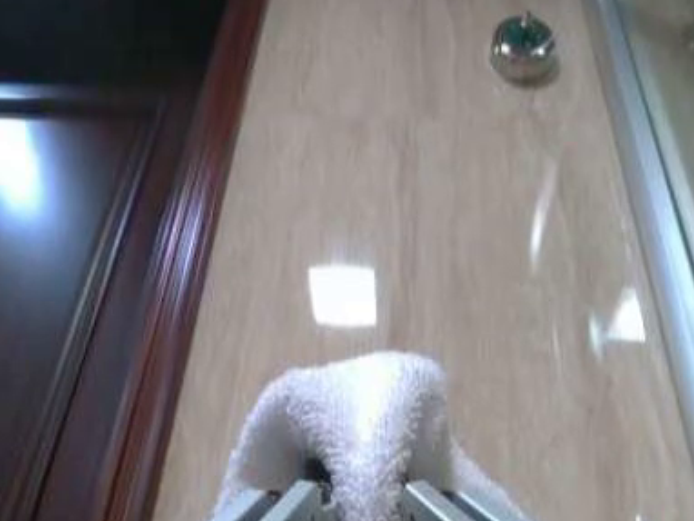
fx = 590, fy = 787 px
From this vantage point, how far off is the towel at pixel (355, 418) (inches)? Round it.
Looks like 8 inches.
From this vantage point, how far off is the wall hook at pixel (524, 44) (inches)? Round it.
Looks like 33 inches.
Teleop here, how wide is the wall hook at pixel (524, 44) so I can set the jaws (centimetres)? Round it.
Just about 9 centimetres.
